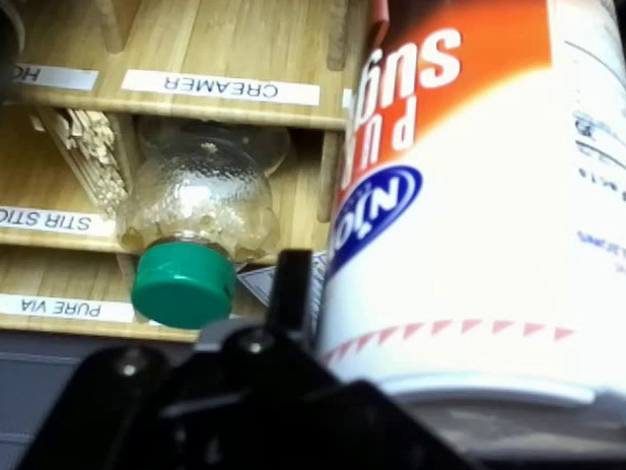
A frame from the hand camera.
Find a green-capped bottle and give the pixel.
184,283
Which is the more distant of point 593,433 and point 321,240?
point 321,240
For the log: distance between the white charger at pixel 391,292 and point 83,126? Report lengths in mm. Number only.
not found
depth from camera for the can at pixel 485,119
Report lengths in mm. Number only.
159
